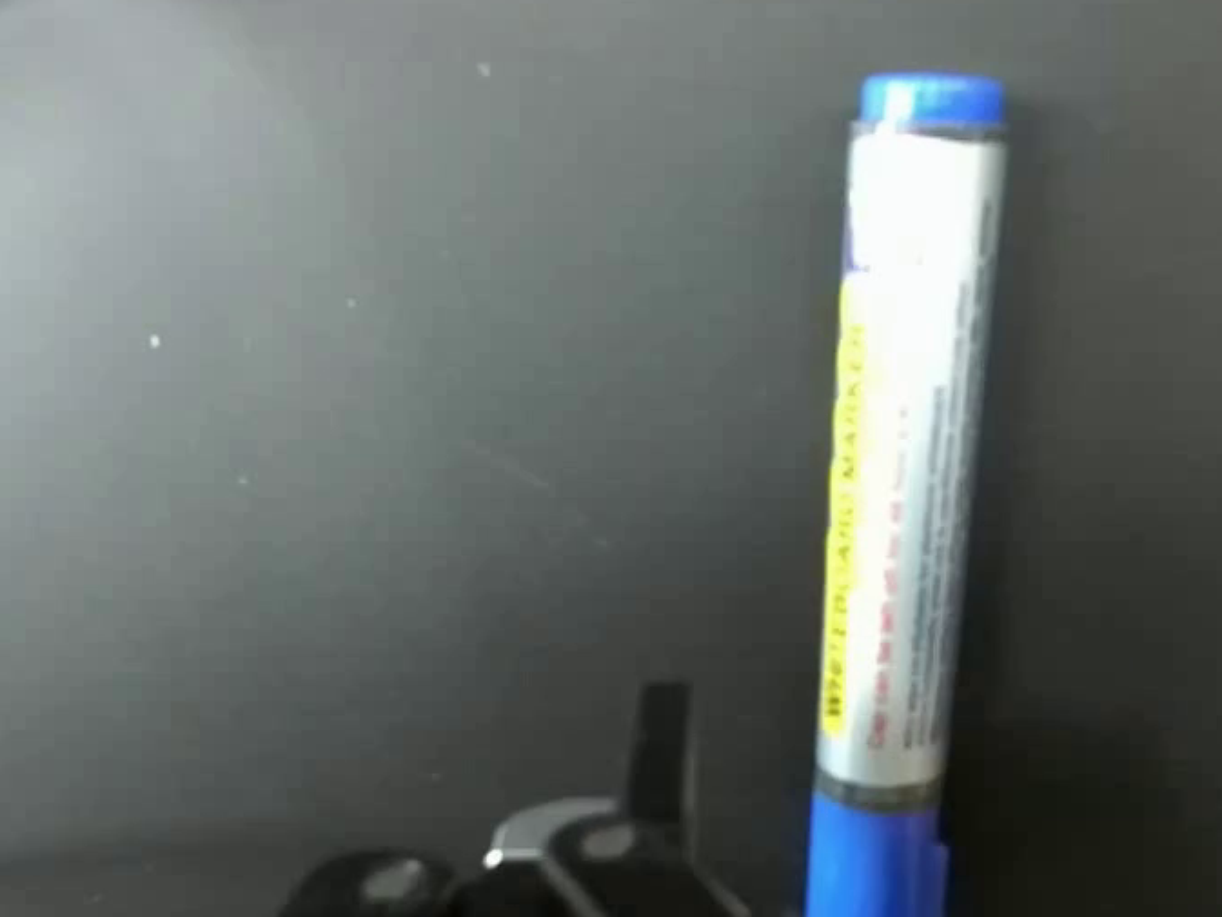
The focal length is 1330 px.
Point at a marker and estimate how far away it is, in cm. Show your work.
Location: (928, 133)
Edges: (829, 534), (965, 543)
Apparent span = sqrt((965 - 829)^2 + (543 - 534)^2) = 136 px
Real span: about 1.8 cm
Depth = focal length * real span / apparent span = 1330 * 1.8 / 136 = 17.6 cm
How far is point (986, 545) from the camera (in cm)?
18.8
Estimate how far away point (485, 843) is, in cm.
21.2
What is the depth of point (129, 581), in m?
0.20
